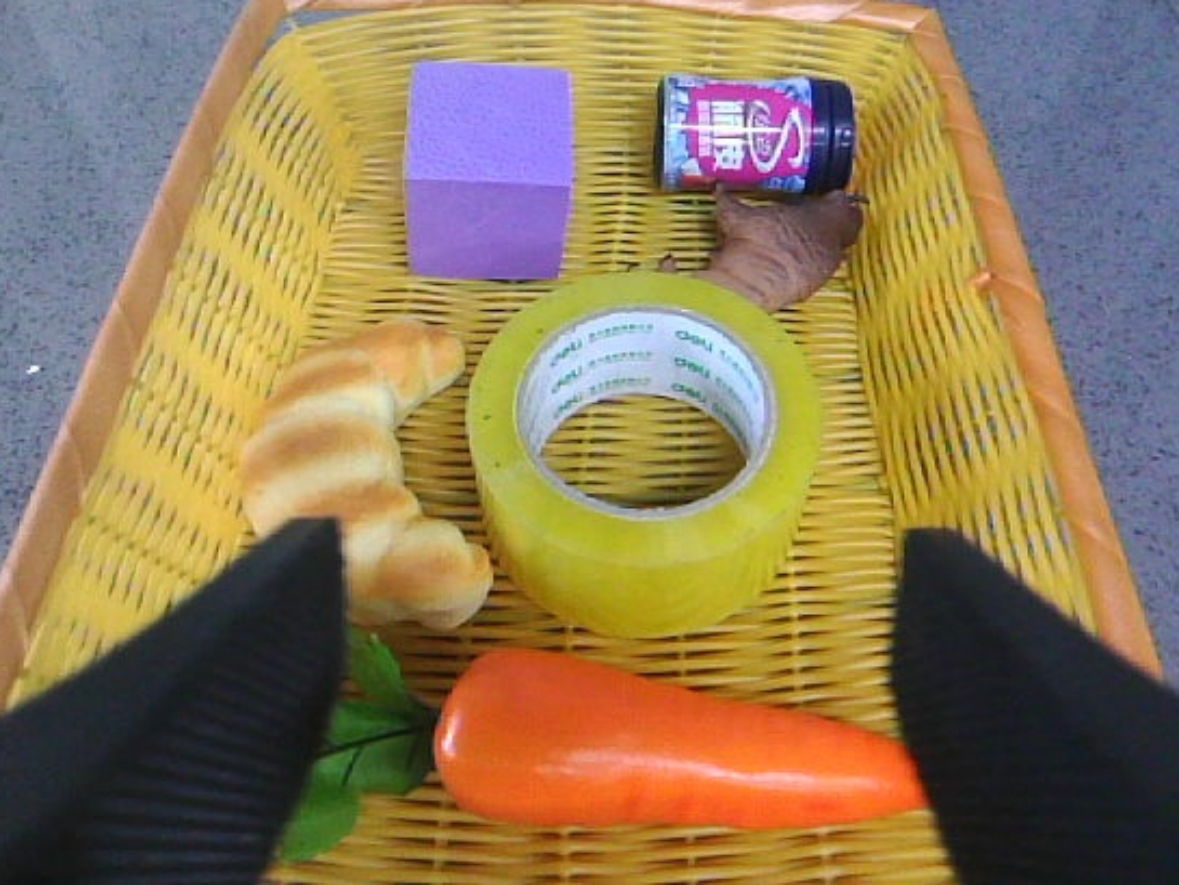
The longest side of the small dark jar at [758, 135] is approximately 0.080 m.
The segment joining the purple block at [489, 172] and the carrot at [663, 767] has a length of 0.207 m.
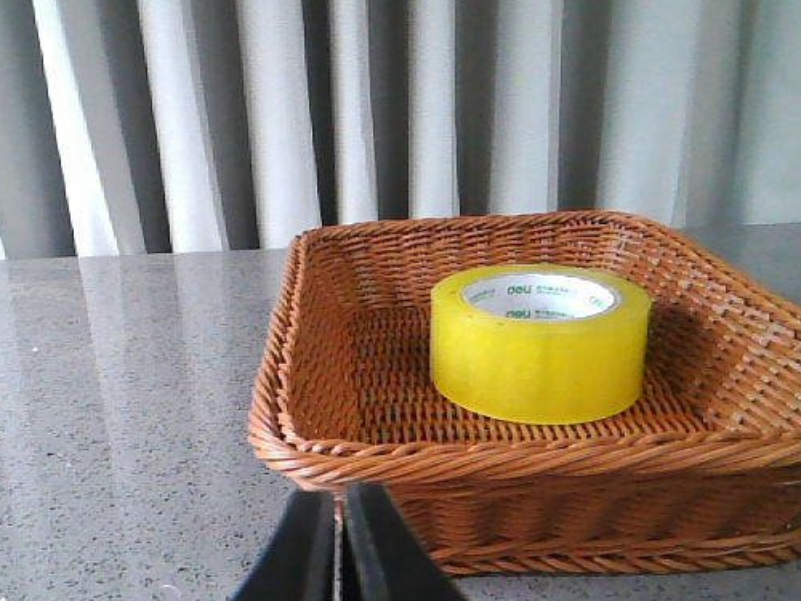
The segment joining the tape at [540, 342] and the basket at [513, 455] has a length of 0.130 m.
